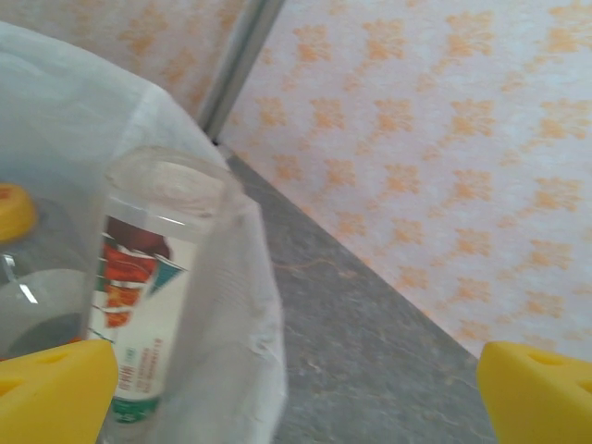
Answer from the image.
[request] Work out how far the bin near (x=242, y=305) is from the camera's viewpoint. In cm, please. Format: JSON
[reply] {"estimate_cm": 17.6}
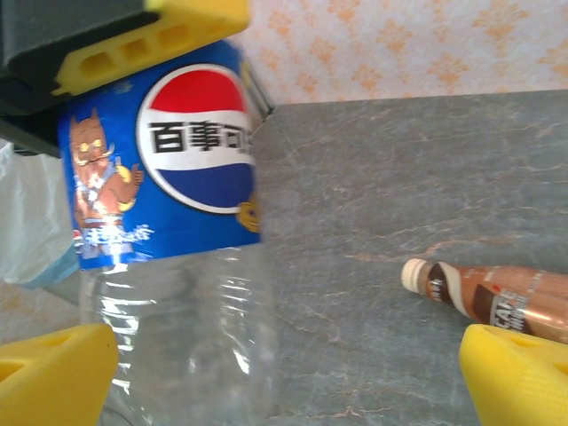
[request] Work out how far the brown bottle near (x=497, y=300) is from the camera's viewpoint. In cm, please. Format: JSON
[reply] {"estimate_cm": 25.8}
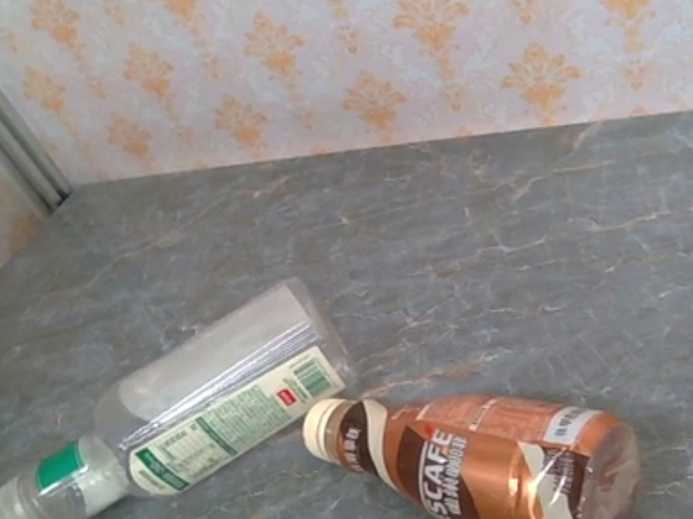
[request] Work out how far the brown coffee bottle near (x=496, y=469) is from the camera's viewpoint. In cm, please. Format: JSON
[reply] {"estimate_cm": 26.2}
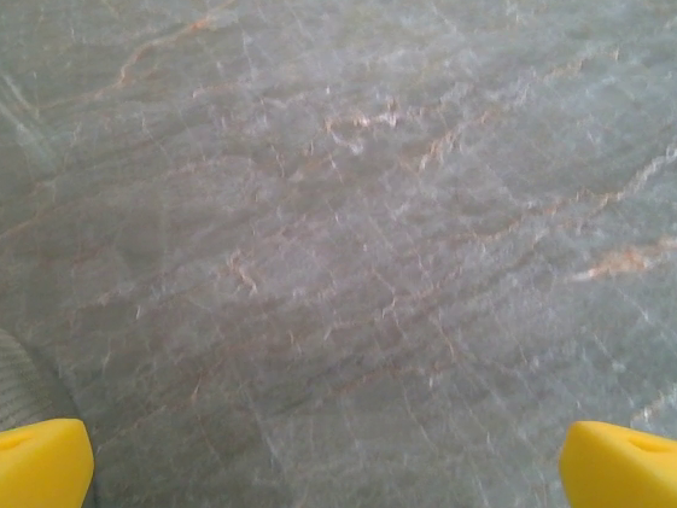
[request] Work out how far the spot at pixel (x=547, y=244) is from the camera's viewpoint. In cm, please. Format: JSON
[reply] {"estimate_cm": 19.7}
